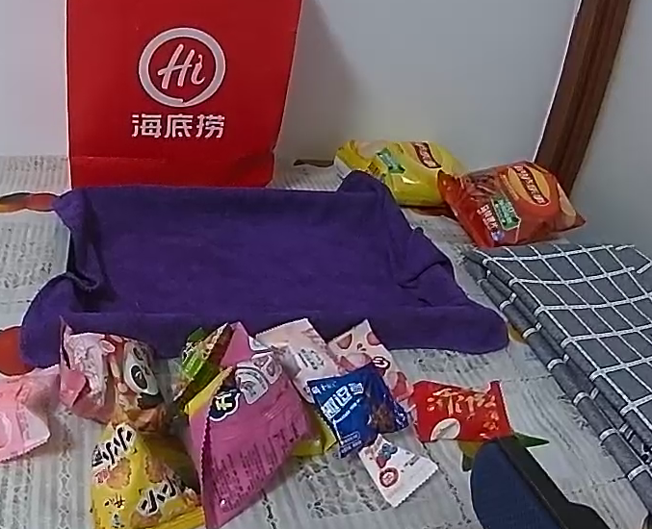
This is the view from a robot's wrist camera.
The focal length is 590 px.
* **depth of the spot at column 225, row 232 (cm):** 58.2
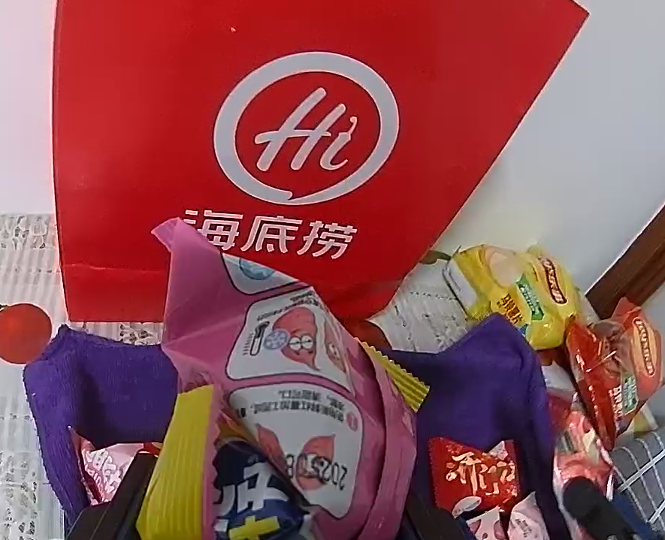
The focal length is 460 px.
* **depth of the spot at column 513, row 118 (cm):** 22.5
